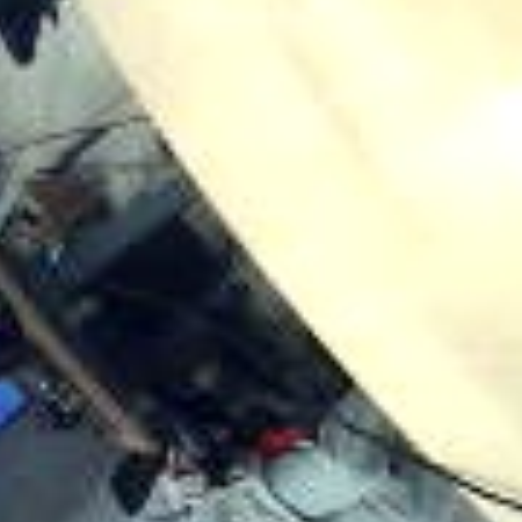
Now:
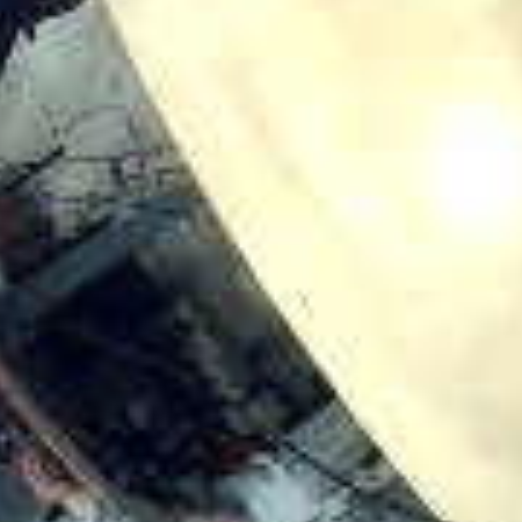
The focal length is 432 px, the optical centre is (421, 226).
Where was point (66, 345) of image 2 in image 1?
[125, 314]
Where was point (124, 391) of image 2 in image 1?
[185, 356]
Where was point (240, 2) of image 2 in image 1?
out of view
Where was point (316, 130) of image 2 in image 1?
out of view
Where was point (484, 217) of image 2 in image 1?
[368, 52]
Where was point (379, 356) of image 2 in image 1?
[314, 256]
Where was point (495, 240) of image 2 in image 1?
[387, 80]
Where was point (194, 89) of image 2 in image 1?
out of view
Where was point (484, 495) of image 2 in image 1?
[464, 432]
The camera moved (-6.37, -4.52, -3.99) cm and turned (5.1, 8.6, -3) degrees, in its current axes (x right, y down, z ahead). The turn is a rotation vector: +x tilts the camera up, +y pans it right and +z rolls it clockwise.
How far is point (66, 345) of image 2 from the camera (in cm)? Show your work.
In image 1: (125, 314)
Lens distortion: too large to triangulate
Estimated depth ≈ 138.5 cm
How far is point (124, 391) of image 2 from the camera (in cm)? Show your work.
In image 1: (185, 356)
Lens distortion: too large to triangulate
Estimated depth ≈ 155.4 cm
